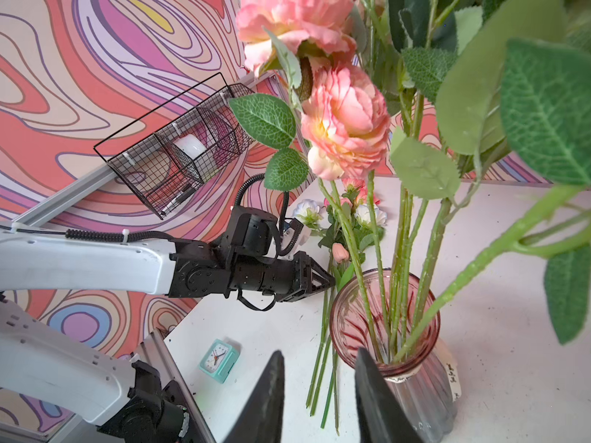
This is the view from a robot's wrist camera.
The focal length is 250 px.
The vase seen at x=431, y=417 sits 254 mm from the gripper's fingertips.
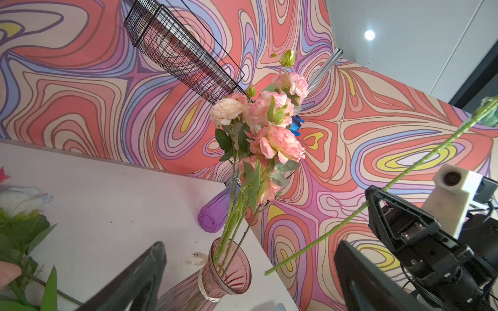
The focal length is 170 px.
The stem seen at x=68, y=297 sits 426 mm from the gripper's fingertips.
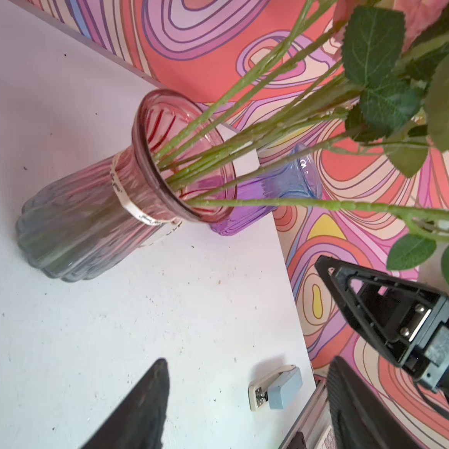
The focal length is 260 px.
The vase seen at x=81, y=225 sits 204 mm from the gripper's fingertips.
